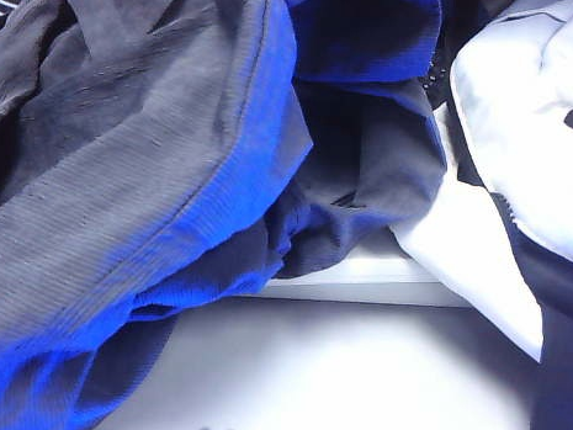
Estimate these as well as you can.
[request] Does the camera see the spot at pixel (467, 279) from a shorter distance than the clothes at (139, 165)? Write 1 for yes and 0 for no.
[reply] 0
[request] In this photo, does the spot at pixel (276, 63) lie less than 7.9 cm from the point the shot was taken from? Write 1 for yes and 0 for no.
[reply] 0
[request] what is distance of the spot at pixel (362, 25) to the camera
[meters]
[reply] 0.279
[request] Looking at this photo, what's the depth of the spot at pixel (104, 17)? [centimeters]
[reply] 26.8
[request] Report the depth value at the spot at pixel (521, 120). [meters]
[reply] 0.289
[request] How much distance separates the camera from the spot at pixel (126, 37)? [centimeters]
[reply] 25.4
